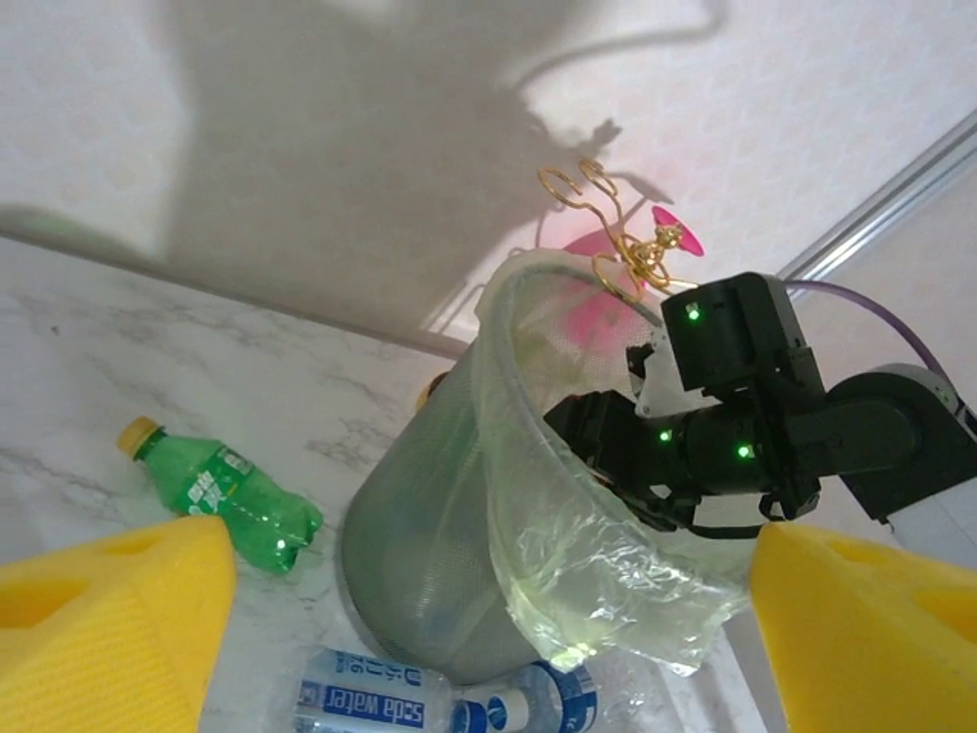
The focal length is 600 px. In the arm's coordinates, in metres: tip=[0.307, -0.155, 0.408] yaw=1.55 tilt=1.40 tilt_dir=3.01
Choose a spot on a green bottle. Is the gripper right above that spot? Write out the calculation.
Green bottle: pixel (202, 477)
Spot straight below the gripper: below the picture
Error right in the picture ≈ -0.024 m
Error up in the picture ≈ 0.215 m
Picture right, in the arm's axes = (cos(yaw), sin(yaw)) = (cos(1.55), sin(1.55)) = (0.021, 1.000)
Picture up, in the arm's axes = (-sin(yaw), cos(yaw)) = (-1.000, 0.021)
Move = error right × picture right + error up × picture up = -0.024 × (0.021, 1.000) + 0.215 × (-1.000, 0.021) = (-0.216, -0.019) m
Target = tip + move = (0.307, -0.155) + (-0.216, -0.019) = (0.091, -0.174) m
Distance to move = √((-0.216)² + (-0.019)²) = 0.217 m
Lined up (within 0.02 m)? 0.217 ≥ 0.02, so no
